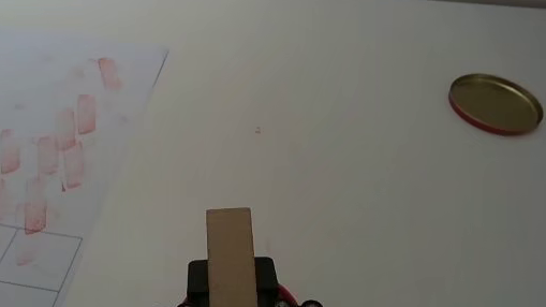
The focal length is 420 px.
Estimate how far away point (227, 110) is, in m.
0.31
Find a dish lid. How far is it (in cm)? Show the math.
Location: (495, 103)
Endpoints: (450, 90), (540, 120)
Span in pixels = √((540 - 450)² + (120 - 90)²) = 95 px
Actual span ≈ 6.6 cm
Depth = focal length · actual span / span in pixels = 420 · 6.6 / 95 = 29.2 cm
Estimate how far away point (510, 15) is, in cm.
38.2
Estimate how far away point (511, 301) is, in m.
0.23
